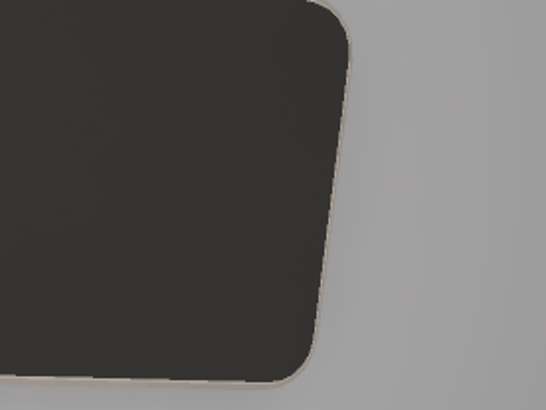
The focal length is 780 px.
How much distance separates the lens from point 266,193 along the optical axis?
14.7cm

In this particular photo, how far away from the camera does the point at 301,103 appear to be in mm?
150

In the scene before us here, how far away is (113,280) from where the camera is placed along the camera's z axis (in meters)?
0.134

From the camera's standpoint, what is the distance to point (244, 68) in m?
0.144

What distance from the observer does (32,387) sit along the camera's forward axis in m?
0.135
